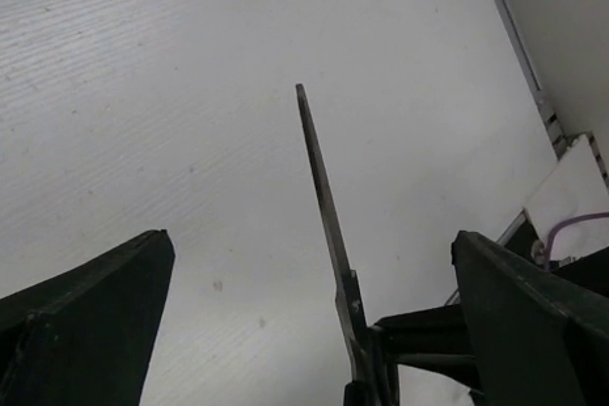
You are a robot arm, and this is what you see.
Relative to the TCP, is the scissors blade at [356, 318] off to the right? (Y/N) Y
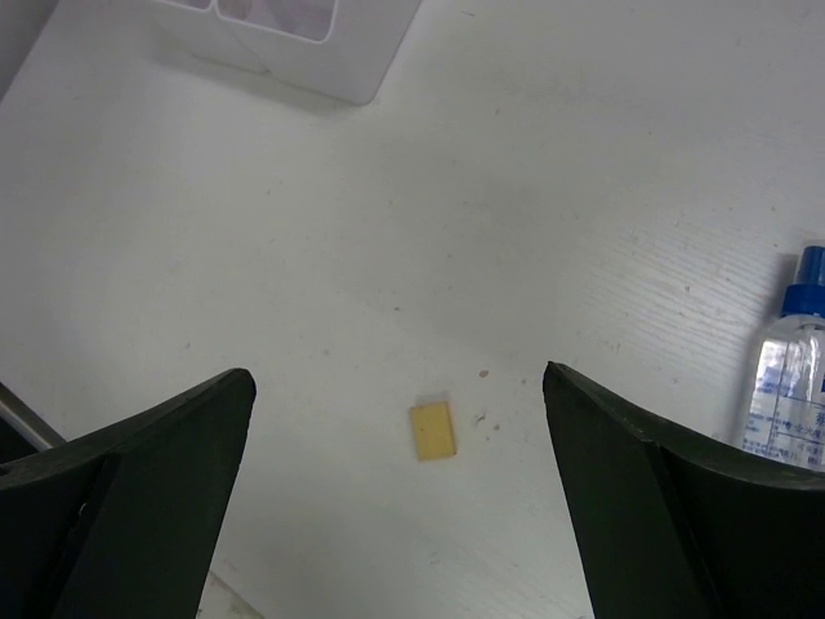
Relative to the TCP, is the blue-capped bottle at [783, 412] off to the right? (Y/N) Y
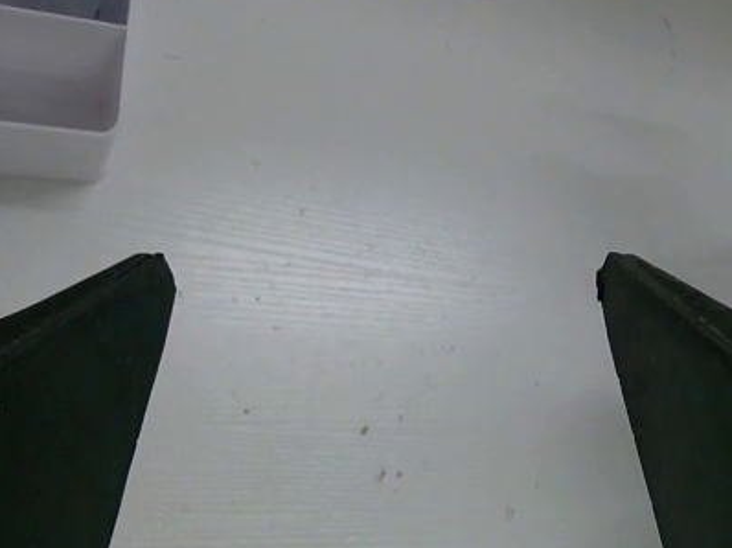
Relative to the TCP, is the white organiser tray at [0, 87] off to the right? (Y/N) N
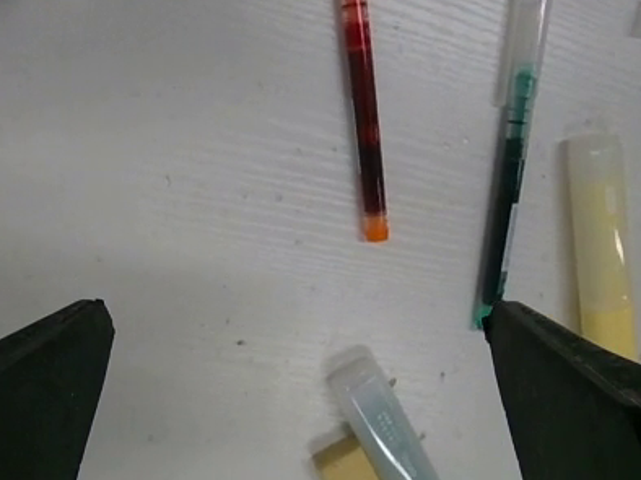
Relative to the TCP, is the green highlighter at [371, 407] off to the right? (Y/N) Y
